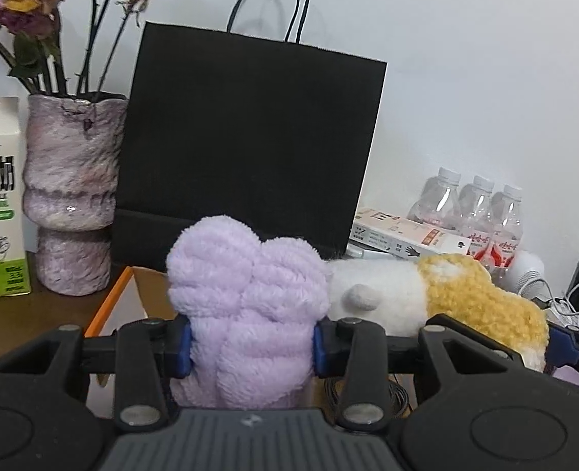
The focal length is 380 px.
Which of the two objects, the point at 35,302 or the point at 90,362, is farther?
the point at 35,302

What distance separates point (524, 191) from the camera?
1.760 ft

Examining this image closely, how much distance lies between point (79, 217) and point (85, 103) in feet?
0.409

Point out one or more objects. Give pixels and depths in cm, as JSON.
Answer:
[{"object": "open box", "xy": [112, 304], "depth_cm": 31.8}, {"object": "fluffy purple plush", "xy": [250, 309], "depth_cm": 11.5}, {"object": "black paper bag", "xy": [250, 145], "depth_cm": 37.0}]

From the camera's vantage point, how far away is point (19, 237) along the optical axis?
35.6cm

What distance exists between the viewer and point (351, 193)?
0.388 metres

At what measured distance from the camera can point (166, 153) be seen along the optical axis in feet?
1.200

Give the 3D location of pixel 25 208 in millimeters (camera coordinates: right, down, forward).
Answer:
(-298, -27, 357)

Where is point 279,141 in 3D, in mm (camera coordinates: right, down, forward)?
(-10, -93, 370)

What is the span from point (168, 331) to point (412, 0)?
50.9cm

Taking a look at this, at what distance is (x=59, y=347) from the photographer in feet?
0.261

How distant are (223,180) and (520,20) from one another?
509 mm

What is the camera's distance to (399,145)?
49.6 centimetres

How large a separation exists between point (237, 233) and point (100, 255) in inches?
14.34

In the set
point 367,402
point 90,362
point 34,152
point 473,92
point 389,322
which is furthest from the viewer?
point 473,92

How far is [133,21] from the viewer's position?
405mm

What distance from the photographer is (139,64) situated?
333 millimetres

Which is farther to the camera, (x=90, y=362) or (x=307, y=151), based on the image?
(x=307, y=151)
